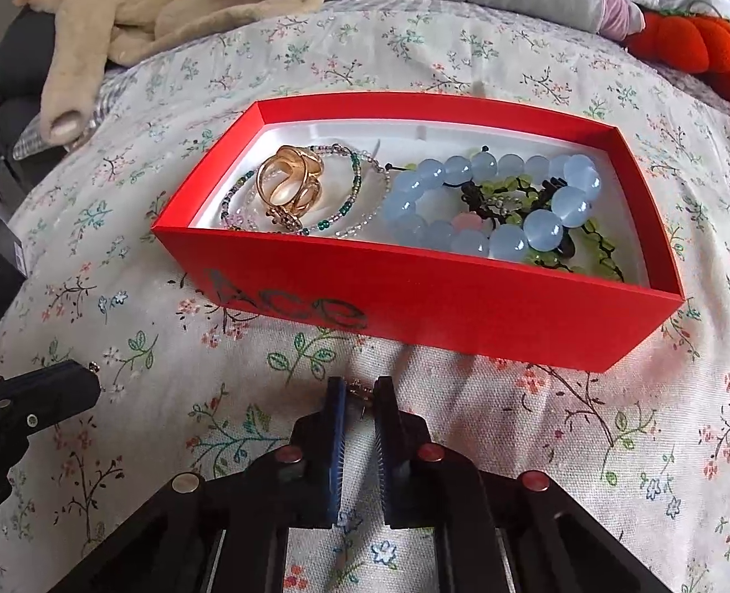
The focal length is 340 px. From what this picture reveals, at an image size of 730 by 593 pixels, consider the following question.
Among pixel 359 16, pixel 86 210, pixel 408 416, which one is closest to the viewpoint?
pixel 408 416

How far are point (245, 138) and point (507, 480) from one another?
174 mm

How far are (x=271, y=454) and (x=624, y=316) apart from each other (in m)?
0.105

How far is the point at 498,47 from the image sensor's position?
0.899ft

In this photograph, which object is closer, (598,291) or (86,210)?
(598,291)

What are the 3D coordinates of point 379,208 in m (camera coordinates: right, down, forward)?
(0.005, -0.032, 0.122)

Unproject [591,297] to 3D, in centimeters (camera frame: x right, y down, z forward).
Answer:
(6.1, 0.0, 7.7)

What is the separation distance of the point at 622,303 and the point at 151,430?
0.178 metres

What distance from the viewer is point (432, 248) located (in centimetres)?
10.3

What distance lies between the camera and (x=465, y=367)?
124mm

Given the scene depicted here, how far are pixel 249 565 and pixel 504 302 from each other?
8.9 cm

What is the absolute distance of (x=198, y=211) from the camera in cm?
12.7

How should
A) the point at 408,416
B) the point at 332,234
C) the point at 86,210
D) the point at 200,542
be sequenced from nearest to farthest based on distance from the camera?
the point at 200,542 < the point at 408,416 < the point at 332,234 < the point at 86,210

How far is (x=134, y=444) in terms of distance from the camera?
0.114 meters

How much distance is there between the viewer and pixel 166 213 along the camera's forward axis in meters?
0.112

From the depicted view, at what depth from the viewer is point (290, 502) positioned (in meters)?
0.066

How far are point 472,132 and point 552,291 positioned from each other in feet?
0.293

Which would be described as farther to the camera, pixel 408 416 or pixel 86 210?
pixel 86 210

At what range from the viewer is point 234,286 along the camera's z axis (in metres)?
0.129

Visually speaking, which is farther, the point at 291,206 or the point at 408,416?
the point at 291,206

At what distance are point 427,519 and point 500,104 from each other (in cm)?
15.2

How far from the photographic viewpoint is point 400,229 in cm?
11.2

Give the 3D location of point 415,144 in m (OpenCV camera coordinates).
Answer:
(0.023, -0.069, 0.142)
